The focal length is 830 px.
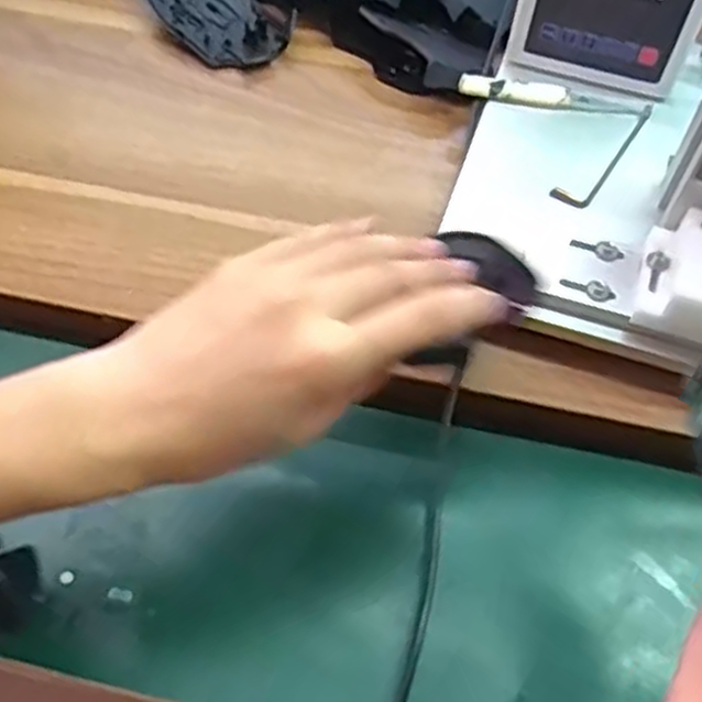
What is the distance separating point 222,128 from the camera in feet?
1.79

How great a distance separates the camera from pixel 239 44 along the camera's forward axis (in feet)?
1.93

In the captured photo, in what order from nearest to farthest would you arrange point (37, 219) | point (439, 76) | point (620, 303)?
point (620, 303)
point (37, 219)
point (439, 76)

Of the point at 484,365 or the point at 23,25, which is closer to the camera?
the point at 484,365

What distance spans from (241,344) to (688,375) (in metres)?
0.26

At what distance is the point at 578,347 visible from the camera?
44.3 centimetres

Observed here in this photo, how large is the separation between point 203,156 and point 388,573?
11.08 inches

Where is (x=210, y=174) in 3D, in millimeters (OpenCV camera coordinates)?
(-88, -110, 520)

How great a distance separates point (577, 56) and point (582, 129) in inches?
2.29

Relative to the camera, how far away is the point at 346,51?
1.983 feet

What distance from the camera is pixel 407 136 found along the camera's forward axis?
0.55m

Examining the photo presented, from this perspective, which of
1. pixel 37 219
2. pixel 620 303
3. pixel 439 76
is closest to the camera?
pixel 620 303

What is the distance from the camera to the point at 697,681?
255 mm

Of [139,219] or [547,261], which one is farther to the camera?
[139,219]

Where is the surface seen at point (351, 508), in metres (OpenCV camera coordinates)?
(0.000, 0.089, 0.463)

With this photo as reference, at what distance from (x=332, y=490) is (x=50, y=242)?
22.1 centimetres

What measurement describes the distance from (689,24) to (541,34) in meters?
0.09

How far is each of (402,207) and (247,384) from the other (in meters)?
0.25

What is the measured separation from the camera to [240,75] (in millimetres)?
581

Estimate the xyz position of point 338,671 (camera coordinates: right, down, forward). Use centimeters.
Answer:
(-0.7, 18.3, 46.7)

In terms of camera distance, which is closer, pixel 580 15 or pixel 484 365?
pixel 484 365

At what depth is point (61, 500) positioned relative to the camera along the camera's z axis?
1.002ft

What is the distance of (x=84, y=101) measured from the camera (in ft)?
1.77
